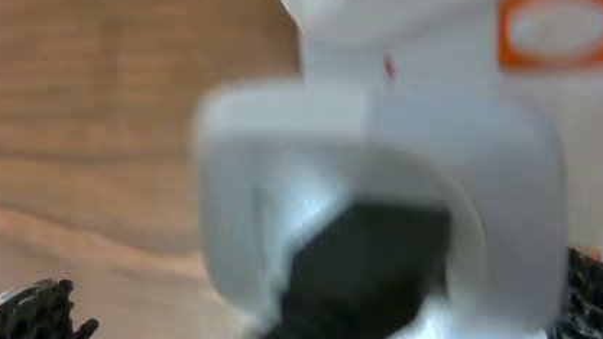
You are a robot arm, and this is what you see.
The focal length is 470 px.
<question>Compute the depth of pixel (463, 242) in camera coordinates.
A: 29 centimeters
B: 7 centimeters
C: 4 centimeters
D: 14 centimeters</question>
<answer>B</answer>
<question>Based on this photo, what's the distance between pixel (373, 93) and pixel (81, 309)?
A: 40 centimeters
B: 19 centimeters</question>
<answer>B</answer>
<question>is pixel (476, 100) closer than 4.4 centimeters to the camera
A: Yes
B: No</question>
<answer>B</answer>
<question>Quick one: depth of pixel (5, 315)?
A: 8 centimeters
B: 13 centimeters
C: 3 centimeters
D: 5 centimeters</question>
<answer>A</answer>
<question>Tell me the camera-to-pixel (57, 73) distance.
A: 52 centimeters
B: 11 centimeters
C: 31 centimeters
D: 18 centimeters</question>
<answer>D</answer>
